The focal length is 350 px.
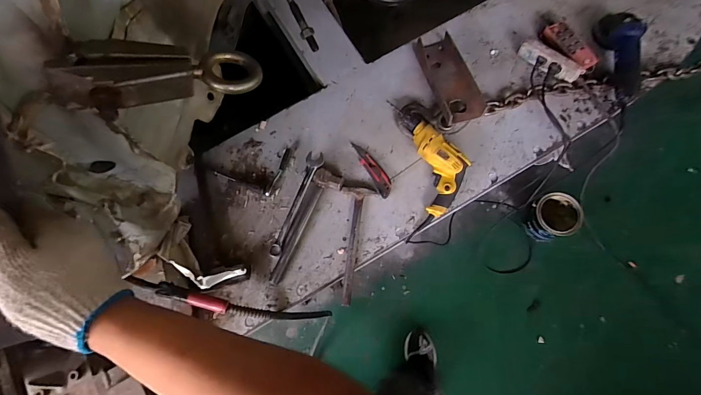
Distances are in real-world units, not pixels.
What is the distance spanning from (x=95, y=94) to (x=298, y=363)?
1.065ft

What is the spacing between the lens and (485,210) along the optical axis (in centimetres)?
140.9

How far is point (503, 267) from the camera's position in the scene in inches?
53.61

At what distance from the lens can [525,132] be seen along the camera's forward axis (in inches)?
38.42

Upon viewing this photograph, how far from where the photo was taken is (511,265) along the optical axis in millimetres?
1363

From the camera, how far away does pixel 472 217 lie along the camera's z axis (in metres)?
1.41

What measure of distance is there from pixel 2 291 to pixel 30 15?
0.22m

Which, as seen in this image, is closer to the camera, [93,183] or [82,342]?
[82,342]

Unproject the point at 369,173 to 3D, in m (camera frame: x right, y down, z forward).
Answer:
(0.052, -0.065, 0.948)

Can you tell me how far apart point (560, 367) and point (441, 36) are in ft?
3.98

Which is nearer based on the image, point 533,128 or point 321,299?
point 533,128

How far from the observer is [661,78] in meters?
0.96

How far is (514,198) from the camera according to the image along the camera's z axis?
4.563ft

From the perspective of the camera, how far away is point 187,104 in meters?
0.58

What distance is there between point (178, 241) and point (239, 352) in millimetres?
327

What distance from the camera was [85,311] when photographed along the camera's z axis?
269mm

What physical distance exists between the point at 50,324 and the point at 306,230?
66.7 cm

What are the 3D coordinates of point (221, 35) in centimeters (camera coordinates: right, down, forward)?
(-25.4, -31.9, 68.8)

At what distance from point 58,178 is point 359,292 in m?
1.09

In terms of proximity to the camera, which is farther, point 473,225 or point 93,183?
point 473,225

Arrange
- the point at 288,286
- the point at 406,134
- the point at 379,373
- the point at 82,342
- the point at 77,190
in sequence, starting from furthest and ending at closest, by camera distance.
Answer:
the point at 379,373, the point at 406,134, the point at 288,286, the point at 77,190, the point at 82,342

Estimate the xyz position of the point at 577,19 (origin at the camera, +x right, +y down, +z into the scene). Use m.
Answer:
(0.695, -0.543, 1.069)

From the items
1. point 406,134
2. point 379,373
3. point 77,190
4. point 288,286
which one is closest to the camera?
point 77,190
